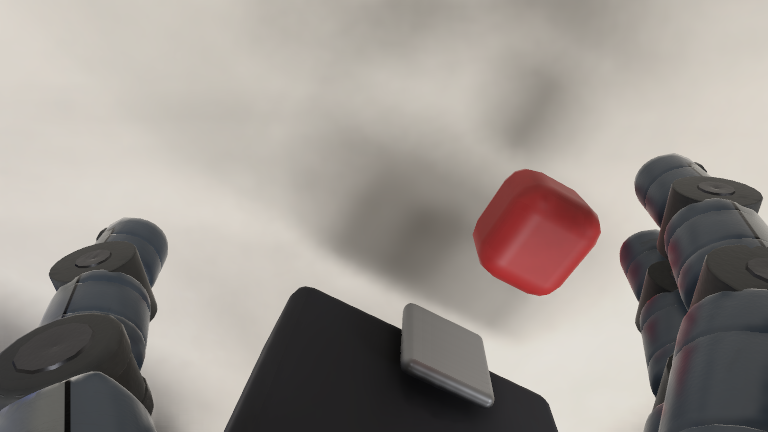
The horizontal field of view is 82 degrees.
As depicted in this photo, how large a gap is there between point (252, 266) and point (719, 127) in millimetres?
274

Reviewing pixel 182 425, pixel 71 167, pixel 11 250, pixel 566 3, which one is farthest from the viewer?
pixel 182 425

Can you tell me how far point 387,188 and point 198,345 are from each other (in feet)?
0.592

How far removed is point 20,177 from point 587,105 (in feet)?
1.083

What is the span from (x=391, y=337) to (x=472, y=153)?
0.358 ft

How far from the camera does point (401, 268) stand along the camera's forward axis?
0.905 feet

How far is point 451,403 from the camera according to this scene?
182 millimetres

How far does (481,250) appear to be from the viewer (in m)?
0.163

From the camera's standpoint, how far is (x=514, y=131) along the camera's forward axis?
9.32 inches

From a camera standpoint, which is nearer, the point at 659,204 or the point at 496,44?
the point at 659,204

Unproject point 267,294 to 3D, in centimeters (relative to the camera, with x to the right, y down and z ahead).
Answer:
(-7.7, 5.2, 29.1)

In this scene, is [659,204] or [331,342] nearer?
[659,204]

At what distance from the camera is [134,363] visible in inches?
3.30

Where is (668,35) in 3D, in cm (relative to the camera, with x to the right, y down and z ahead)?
(13.7, -8.7, 21.3)

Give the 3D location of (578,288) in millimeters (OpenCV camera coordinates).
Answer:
(120, 45, 273)

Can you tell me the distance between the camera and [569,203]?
0.151m

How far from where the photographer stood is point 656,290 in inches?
4.12

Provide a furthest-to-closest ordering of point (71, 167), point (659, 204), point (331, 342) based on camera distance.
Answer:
point (71, 167)
point (331, 342)
point (659, 204)

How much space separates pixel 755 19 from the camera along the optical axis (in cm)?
20.8

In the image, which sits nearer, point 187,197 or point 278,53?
point 278,53

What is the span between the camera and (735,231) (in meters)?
0.078

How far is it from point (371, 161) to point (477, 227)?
0.093 m

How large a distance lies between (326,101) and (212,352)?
0.198 metres
